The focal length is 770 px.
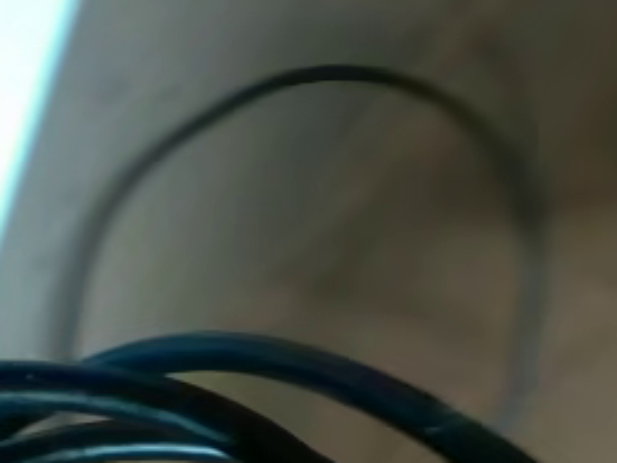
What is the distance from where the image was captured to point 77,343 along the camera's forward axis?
0.596 metres

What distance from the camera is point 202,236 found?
436 millimetres

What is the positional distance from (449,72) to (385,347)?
0.360 ft

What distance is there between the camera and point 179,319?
1.496 ft

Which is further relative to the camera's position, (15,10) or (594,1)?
(15,10)

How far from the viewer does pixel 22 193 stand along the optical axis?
71.2 centimetres

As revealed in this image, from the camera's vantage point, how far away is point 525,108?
0.834 feet

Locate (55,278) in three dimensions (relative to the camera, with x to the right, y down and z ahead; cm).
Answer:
(-20.0, 3.9, 63.3)

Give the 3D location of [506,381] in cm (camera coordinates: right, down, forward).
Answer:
(6.8, 5.1, 25.6)

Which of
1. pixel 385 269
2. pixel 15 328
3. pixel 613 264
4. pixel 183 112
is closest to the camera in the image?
pixel 613 264

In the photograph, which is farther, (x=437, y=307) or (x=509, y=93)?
(x=437, y=307)

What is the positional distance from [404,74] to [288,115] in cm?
8.1

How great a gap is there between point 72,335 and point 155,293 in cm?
15.0

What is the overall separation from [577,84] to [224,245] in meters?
0.226

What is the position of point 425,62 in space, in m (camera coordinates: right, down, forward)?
(0.045, -0.064, 0.294)

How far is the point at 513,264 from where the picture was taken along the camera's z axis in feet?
0.838

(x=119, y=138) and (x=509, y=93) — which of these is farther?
(x=119, y=138)

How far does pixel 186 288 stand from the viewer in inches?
17.77

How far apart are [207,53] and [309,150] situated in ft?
0.377

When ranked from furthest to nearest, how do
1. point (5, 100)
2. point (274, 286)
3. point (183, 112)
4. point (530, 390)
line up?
point (5, 100) > point (183, 112) > point (274, 286) > point (530, 390)

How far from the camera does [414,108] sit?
11.74 inches

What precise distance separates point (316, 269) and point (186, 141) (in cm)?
14.7

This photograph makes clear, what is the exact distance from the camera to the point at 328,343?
0.339 metres
